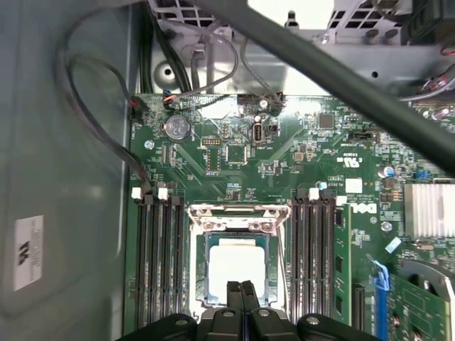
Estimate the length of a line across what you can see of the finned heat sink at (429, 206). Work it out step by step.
Actual span ≈ 4.1 cm
Endpoints: (429, 183), (429, 237)
Apparent span = 237 - 183 = 54 px
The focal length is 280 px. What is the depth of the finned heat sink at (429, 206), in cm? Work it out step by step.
Distance from the camera = focal length * actual span / apparent span = 280 * 4.1 / 54 = 21.3 cm
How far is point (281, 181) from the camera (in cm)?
22.6
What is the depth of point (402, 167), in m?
0.224
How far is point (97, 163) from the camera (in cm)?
18.4
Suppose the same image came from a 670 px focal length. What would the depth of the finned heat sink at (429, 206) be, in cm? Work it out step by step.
Distance from the camera = focal length * actual span / apparent span = 670 * 4.1 / 54 = 50.9 cm
